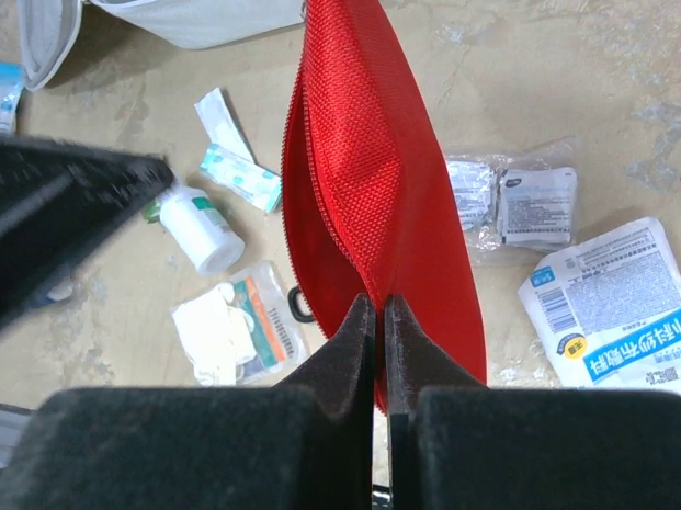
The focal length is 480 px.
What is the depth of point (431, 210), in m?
0.166
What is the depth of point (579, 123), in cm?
32.3
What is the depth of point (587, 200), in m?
0.323
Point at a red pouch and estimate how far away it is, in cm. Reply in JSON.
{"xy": [375, 240], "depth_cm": 13.0}
